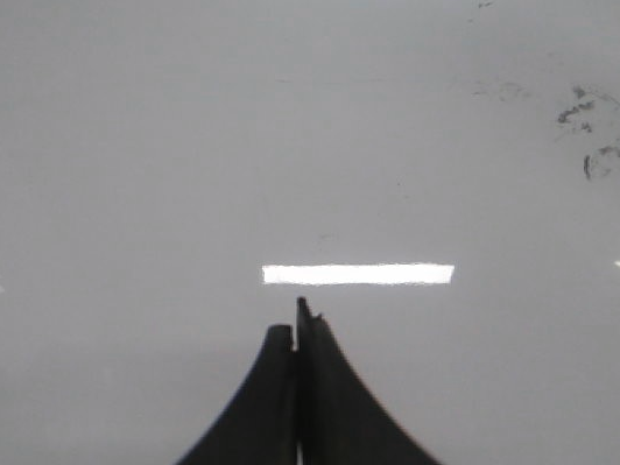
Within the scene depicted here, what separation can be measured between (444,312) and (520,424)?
0.070 metres

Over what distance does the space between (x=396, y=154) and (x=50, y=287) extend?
0.222m

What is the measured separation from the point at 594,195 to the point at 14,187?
34.7 cm

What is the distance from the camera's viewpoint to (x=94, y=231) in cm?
34.3

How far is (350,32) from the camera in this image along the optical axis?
0.350 metres

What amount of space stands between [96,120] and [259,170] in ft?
0.348

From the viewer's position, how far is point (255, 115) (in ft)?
1.135

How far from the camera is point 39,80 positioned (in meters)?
0.350

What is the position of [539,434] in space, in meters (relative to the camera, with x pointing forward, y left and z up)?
(0.319, -0.124, -0.109)

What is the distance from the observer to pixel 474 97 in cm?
34.5

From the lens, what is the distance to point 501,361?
0.325 meters

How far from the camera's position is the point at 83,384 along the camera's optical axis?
33.4 centimetres

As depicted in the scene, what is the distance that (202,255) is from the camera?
338 millimetres

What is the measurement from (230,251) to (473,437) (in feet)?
0.558

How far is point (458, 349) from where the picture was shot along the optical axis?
12.83 inches

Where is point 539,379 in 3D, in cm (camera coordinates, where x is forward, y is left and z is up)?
(32.3, -12.6, -8.1)

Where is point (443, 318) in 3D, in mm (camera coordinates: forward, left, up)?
(328, -76, -49)

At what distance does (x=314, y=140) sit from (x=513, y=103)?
4.79 inches
